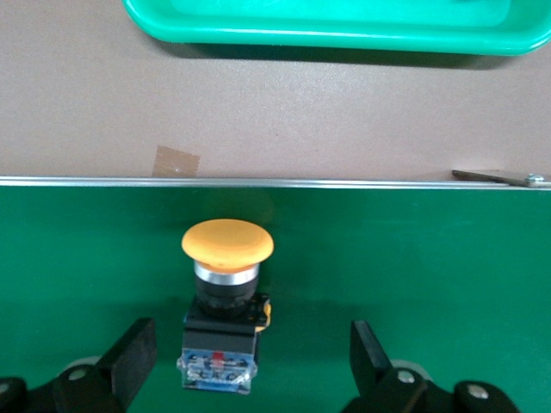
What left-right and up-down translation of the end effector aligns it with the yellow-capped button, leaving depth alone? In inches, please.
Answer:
Left by 0.4 inches and up by 1.8 inches.
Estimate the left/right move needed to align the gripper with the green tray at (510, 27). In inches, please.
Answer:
Right by 5.9 inches.
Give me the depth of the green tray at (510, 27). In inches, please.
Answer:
Roughly 7.7 inches.
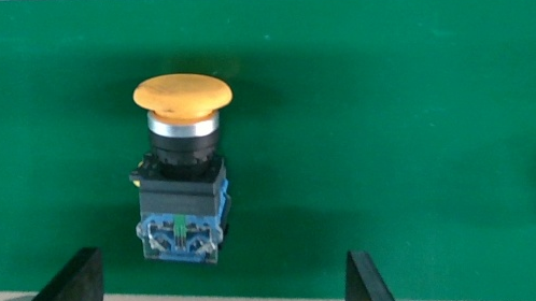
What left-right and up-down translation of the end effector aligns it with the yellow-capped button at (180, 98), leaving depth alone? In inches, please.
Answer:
Left by 0.7 inches and up by 2.5 inches.
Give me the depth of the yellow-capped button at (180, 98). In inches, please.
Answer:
Roughly 6.3 inches.
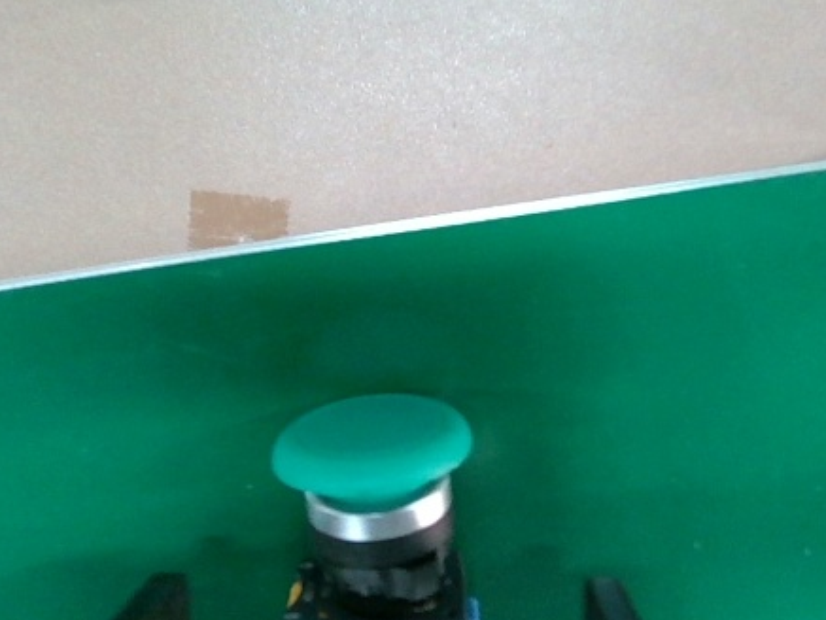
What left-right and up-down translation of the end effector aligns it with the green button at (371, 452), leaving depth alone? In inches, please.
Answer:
Left by 0.1 inches and up by 1.5 inches.
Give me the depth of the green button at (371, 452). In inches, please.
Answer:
Roughly 5.6 inches.
